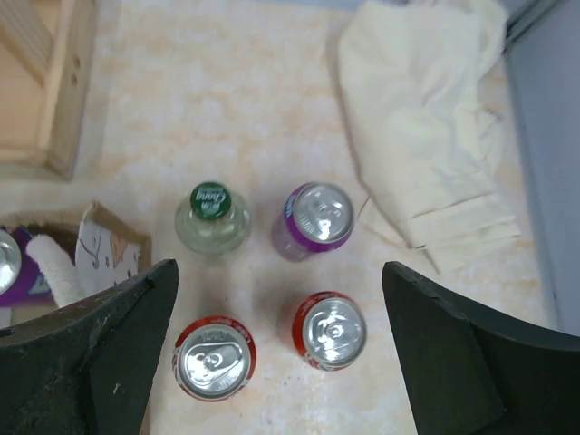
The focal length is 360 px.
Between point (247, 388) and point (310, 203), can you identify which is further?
point (247, 388)

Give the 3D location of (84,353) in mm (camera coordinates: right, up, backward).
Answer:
(-47, -30, -80)

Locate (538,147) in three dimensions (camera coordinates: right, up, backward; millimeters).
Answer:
(377, 111, -531)

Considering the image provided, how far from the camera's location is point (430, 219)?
0.41 meters

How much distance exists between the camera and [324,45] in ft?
1.57

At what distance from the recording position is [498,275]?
446mm

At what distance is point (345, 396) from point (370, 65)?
38.5 cm

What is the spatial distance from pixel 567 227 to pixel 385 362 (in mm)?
327

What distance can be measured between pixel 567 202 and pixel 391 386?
0.35 m

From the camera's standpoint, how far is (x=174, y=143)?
412 mm

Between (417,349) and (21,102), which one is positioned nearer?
(417,349)

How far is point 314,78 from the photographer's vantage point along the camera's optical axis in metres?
0.46

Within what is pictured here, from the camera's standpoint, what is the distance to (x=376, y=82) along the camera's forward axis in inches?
16.93

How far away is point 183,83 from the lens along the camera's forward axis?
43.1cm

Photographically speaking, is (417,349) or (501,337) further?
(417,349)

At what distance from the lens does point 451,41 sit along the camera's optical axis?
1.401 feet

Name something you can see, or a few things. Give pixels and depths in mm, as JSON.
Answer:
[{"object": "green-capped bottle", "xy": [210, 218], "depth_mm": 234}]

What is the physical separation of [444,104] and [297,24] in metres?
0.22
